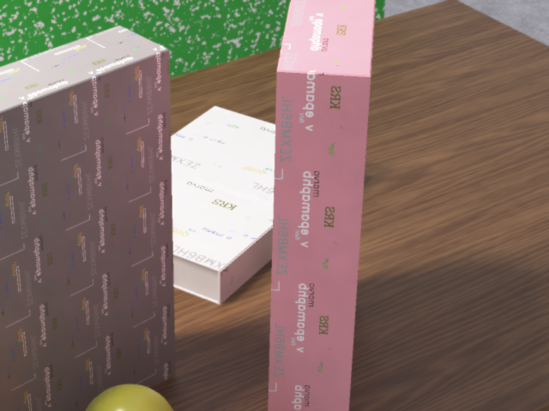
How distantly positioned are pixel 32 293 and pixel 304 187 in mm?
198

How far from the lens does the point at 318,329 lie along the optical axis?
896 millimetres

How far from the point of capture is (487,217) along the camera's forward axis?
4.080ft

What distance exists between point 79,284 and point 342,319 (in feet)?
0.591

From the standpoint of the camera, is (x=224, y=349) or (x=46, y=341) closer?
(x=46, y=341)

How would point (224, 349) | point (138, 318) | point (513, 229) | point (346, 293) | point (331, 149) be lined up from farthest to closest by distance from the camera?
point (513, 229), point (224, 349), point (138, 318), point (346, 293), point (331, 149)

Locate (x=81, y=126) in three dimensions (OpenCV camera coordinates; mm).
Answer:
(-122, -50, 872)

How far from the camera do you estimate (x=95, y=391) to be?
0.984 metres

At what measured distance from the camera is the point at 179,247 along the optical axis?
1130 mm

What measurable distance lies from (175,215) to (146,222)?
0.728 ft

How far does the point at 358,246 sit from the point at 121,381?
238mm

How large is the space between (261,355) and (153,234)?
0.159 meters

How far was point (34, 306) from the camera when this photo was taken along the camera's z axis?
35.70 inches

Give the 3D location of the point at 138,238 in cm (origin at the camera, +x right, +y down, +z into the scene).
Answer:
(-9.4, 2.3, 95.2)

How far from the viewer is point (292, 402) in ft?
3.049

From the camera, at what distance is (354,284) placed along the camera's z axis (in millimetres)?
875

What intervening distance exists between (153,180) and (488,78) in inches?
25.22

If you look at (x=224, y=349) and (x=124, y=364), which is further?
(x=224, y=349)

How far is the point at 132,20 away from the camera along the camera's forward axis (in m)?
1.580

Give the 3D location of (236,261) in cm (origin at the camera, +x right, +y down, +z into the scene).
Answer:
(-3.1, 4.6, 112.3)

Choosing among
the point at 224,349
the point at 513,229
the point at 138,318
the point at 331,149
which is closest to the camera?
the point at 331,149

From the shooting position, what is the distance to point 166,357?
1.026 metres
